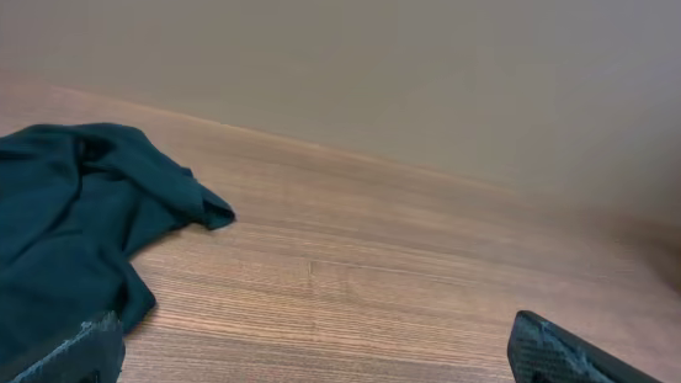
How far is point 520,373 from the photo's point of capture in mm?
93

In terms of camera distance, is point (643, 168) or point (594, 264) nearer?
point (594, 264)

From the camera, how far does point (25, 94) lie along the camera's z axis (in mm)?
488

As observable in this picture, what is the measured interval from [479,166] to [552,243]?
17.4cm

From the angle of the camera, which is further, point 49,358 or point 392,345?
point 392,345

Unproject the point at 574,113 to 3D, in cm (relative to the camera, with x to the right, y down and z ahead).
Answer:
(37.8, -12.6, 66.2)

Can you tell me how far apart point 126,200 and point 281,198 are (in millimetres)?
173

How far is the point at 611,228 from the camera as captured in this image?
0.71 meters

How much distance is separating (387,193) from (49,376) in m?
0.50

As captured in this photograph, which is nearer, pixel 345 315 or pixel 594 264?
pixel 345 315

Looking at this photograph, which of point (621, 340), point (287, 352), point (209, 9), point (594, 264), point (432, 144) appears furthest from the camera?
point (432, 144)

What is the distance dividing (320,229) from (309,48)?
0.27 meters

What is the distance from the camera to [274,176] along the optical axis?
0.50m

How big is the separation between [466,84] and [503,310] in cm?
34.8

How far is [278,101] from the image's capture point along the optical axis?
59.4 cm

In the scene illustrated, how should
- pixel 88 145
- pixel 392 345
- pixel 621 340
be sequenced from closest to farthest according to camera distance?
pixel 392 345
pixel 88 145
pixel 621 340

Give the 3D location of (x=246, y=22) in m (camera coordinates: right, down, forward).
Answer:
(-0.126, -0.227, 0.530)

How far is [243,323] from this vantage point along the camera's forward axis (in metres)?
0.30

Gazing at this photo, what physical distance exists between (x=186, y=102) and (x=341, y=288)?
38.2 centimetres

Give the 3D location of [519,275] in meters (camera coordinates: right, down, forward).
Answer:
(0.210, 0.099, 0.482)

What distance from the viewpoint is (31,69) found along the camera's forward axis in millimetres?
528

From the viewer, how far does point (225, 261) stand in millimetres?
349

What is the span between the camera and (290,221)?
0.43 meters
